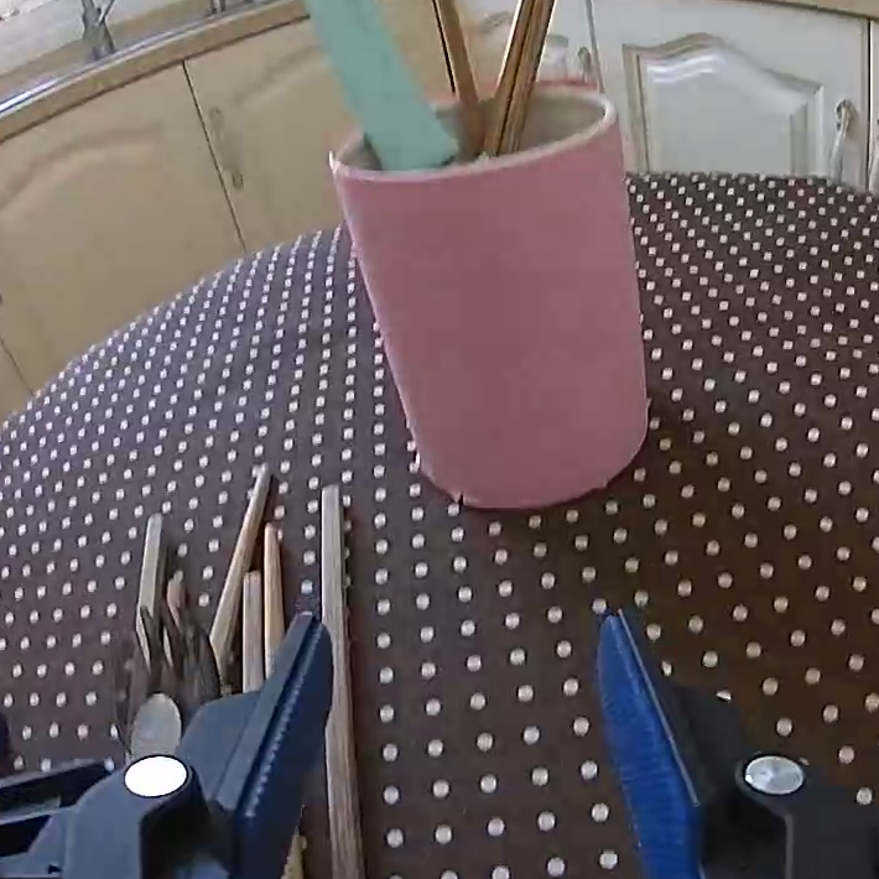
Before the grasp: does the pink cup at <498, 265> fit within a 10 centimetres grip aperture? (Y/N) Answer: Y.
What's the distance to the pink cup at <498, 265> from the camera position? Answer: 18.4 centimetres.
